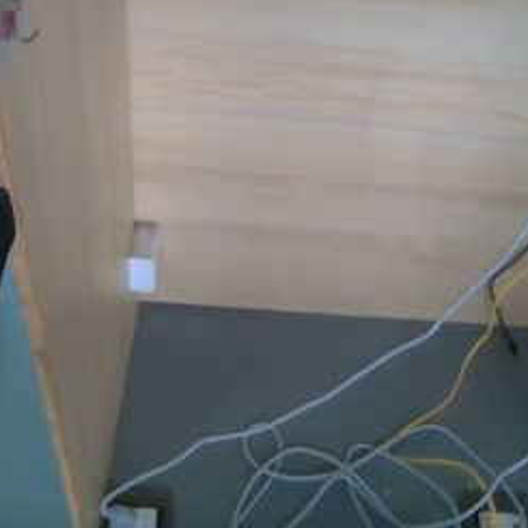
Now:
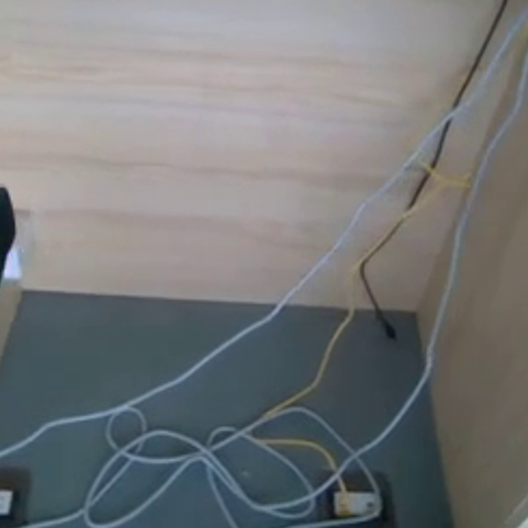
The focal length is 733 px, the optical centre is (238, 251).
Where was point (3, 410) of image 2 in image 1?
[136, 427]
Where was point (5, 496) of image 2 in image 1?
[150, 514]
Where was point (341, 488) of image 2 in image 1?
[491, 509]
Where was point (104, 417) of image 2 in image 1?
[249, 434]
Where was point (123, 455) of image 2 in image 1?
[265, 473]
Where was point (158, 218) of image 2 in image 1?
[292, 233]
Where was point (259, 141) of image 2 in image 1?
[412, 157]
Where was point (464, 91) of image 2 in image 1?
out of view
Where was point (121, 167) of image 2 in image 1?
[266, 181]
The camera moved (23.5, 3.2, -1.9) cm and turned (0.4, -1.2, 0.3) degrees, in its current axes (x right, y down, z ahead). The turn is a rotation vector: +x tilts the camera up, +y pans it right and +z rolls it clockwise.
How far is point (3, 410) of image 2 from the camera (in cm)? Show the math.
In image 1: (136, 427)
Lens distortion: small
With the camera's turn undone = (136, 427) rotated by (-0.4, 1.2, -0.3) degrees = (152, 432)
Shift in x = 152 − 3 = 149 px
Pixels from centre = 152 − 238 = -86 px
Depth = (focal length × move right − pixels from centre × move ahead) ÷ shift = (733 × 23.5 − (-86) × (-1.9)) ÷ 149 = (17225.5 − 163.4) ÷ 149 = 17062.1 ÷ 149 = 114.5 cm
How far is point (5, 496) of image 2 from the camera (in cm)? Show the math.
In image 1: (150, 514)
Lens distortion: small
With the camera's turn undone = (150, 514) rotated by (-0.4, 1.2, -0.3) degrees = (167, 520)
Shift in x = 167 − 5 = 162 px
Pixels from centre = 167 − 238 = -71 px
Depth = (focal length × move right − pixels from centre × move ahead) ÷ shift = (733 × 23.5 − (-71) × (-1.9)) ÷ 162 = (17225.5 − 134.9) ÷ 162 = 17090.6 ÷ 162 = 105.5 cm
